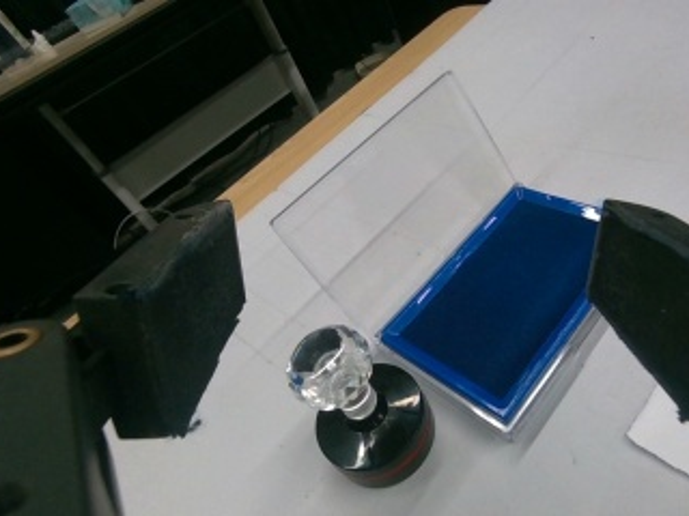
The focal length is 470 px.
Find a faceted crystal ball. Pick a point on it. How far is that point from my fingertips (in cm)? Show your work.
Where the fingertips would meet: pixel (413, 238), depth ≈ 10.8 cm
Faceted crystal ball: pixel (330, 366), depth ≈ 17.7 cm
Forward = object depth - fingertip depth = 17.7 - 10.8 = 6.9 cm
Right of the fingertips ≈ -2.8 cm
Down from the fingertips ≈ 4.5 cm
Straight-line distance = √(forward² + right² + down²) = √(6.9² + (-2.8)² + 4.5²) = 8.7 cm
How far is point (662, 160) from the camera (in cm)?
29.2
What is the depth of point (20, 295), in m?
1.44
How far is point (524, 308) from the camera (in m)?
0.23
